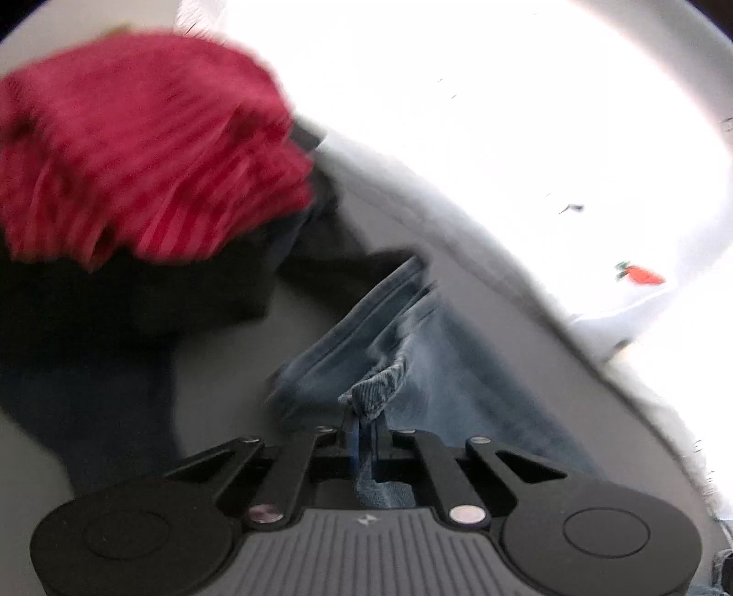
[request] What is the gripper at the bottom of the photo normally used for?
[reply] Grasping and holding things
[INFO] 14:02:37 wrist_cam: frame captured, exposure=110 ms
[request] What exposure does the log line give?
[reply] 110 ms
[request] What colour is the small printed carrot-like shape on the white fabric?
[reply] Orange-red with a green top
[request] Less than 10 centimetres from the camera: is that where the red striped cloth at x=147, y=151 is?
[reply] No.
[request] Say which is nearer to the lens: the point at x=598, y=449 or the point at x=187, y=307.
[reply] The point at x=187, y=307.
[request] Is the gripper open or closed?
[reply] The gripper looks closed, or nearly so, with its fingers together at the blue-grey cloth.
